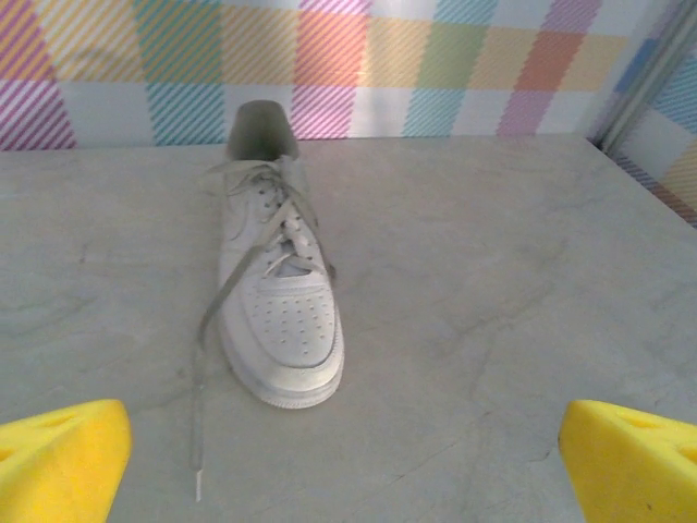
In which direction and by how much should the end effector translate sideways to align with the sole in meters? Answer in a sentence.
The arm's lateral step to align the jaws with the sole is 0.055m left.
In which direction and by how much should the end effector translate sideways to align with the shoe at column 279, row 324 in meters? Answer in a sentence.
The arm's lateral step to align the jaws with the shoe is 0.047m left.
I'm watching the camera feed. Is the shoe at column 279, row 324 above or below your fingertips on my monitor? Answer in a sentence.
In the shot, the shoe at column 279, row 324 is above the fingertips.
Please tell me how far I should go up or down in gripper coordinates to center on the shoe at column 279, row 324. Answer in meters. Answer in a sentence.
The TCP, moving up or down in the gripper's own frame to center on the shoe at column 279, row 324, needs to go 0.108m down.
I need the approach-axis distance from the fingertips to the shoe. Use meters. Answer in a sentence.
In the pointing direction, the distance still to close between the jaws and the shoe is 0.199m.
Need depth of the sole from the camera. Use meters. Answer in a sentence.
The range from the camera to the sole is 0.318m.
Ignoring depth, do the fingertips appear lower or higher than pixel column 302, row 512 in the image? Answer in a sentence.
The fingertips are higher in the image.
